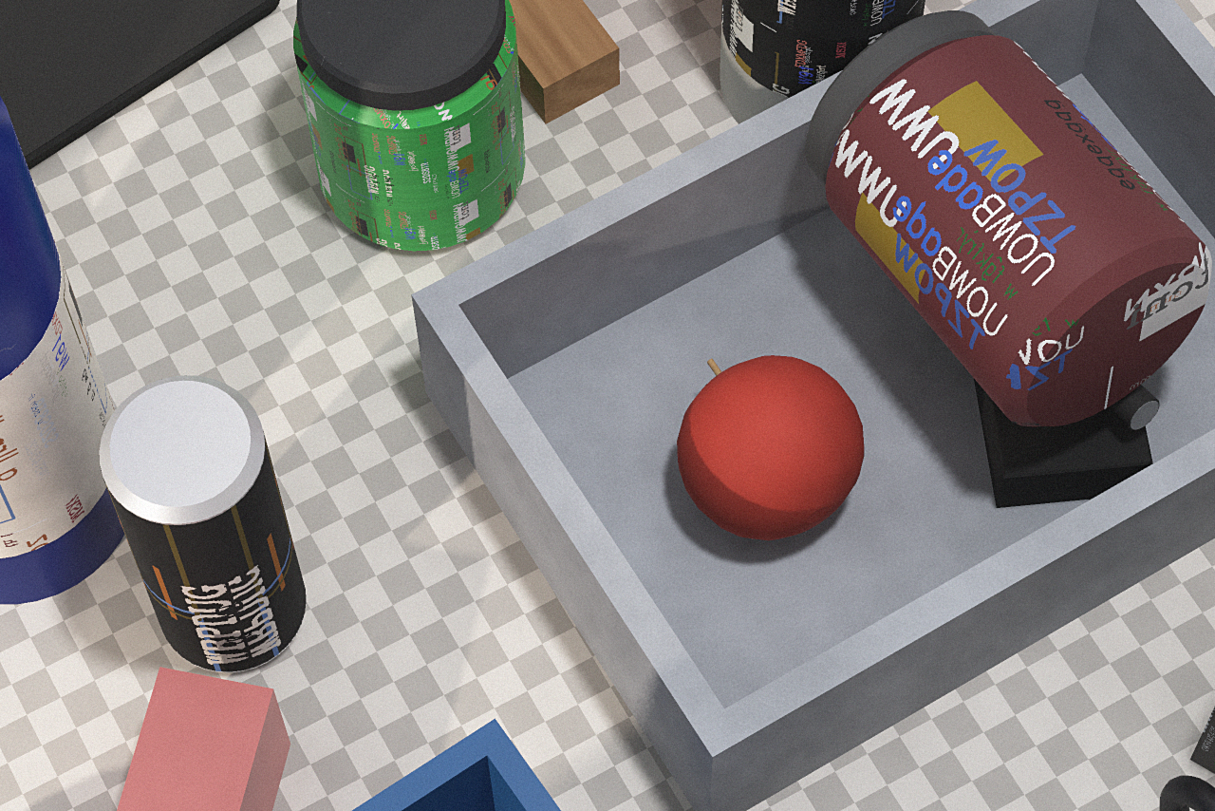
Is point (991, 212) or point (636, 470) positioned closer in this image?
point (991, 212)

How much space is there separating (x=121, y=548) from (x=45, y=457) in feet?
0.316

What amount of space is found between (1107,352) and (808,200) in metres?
0.161

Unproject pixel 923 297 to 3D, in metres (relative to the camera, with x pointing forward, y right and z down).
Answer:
(1.008, 0.108, -0.037)

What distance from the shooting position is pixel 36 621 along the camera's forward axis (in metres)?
1.057

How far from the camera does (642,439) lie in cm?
108.3

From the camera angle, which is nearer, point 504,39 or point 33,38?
point 504,39

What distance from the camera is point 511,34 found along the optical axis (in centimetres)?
105.6

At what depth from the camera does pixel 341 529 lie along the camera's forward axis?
1.072m

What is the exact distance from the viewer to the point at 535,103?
3.763 feet

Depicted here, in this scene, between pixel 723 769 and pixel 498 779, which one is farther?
pixel 723 769

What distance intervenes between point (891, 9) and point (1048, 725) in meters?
0.262

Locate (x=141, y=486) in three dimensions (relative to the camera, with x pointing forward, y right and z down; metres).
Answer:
(0.932, -0.147, 0.026)

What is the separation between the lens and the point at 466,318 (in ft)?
3.363

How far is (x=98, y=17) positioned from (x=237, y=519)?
0.998ft

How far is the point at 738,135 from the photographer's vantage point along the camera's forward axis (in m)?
1.058

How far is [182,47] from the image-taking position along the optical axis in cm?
115.8

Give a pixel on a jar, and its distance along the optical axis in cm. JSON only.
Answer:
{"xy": [1006, 218], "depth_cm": 97.8}
